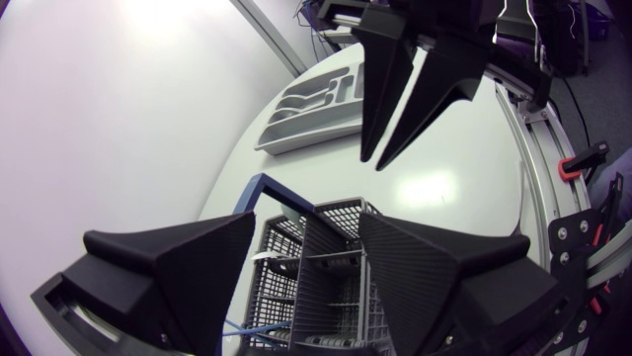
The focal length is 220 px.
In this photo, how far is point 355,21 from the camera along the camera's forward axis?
13.3cm

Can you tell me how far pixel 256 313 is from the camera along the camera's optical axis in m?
0.228

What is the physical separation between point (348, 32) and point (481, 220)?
3.549 ft

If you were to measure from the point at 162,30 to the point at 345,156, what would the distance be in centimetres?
89.0

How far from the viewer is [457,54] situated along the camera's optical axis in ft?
0.272

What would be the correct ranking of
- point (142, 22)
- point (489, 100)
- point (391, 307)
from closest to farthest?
point (391, 307), point (489, 100), point (142, 22)

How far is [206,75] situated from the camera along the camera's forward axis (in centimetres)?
84.1

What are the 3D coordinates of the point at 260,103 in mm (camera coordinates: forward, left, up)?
(1067, 230, 287)

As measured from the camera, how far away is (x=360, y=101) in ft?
1.624

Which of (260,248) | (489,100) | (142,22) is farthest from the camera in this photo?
(142,22)

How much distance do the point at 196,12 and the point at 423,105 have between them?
114.4 centimetres

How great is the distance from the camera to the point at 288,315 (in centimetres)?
26.3

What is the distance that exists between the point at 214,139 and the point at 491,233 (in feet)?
2.941

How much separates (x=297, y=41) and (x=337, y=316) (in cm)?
148.6

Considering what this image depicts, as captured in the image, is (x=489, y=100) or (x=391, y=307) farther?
(x=489, y=100)

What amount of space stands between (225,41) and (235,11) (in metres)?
0.252

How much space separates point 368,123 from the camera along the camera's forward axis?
0.122 meters

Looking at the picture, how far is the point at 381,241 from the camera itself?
3.27 inches

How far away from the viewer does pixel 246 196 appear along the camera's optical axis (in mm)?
194

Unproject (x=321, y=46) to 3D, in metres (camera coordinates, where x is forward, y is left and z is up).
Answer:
(1.471, -0.107, 0.827)

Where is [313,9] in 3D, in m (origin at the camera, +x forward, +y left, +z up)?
(1.106, -0.040, 0.897)

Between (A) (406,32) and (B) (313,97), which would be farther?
(B) (313,97)
